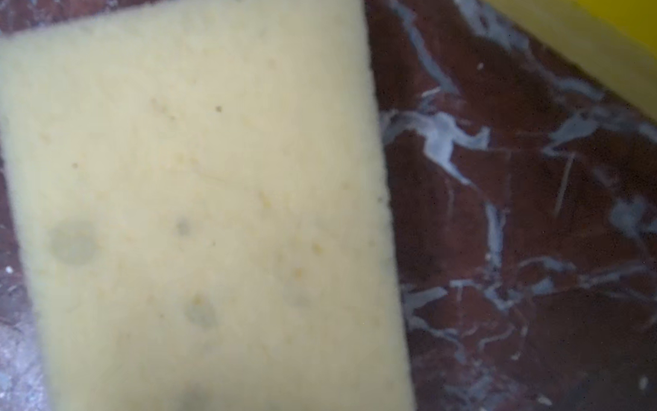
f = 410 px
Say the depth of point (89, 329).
about 67 mm
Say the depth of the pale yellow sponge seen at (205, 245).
about 72 mm
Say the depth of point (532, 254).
about 108 mm
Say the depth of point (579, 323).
about 108 mm
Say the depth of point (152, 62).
about 74 mm
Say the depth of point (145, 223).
about 71 mm
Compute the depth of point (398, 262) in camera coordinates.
about 102 mm
